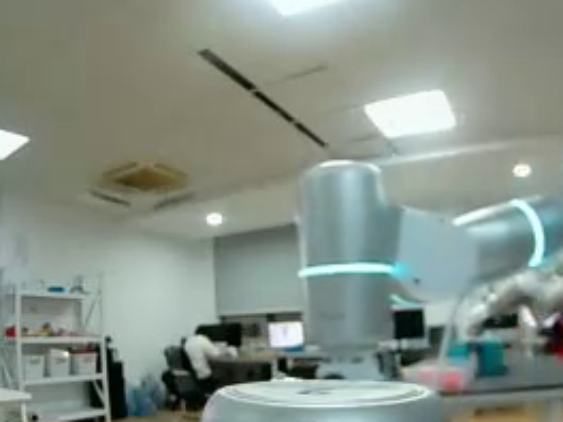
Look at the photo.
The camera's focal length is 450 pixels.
Weighing the surface at <28, 337> against the surface at <561, 37> for camera distance, the nearer is the surface at <561, 37>.
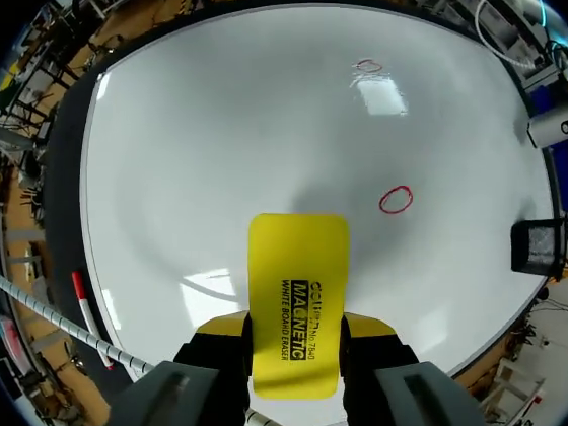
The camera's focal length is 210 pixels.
Weighing the surface at <273, 272> against the surface at <200, 151> for camera distance, the nearer is the surface at <273, 272>.
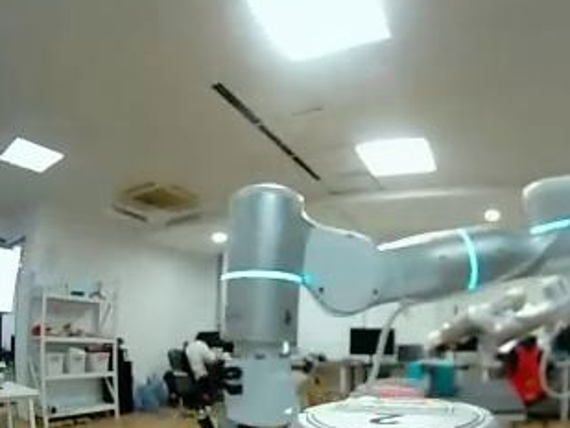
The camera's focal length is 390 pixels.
Weighing the surface at <80, 261> against the surface at <237, 148> for camera distance, the nearer is the surface at <237, 148>.
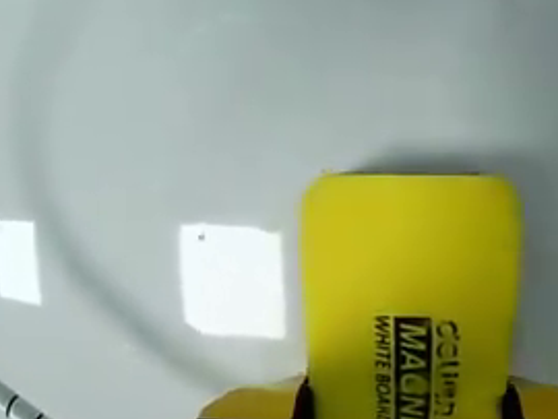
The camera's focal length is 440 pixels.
Weighing the surface at <156, 250> against the surface at <416, 318> for camera distance, the nearer is the surface at <416, 318>.
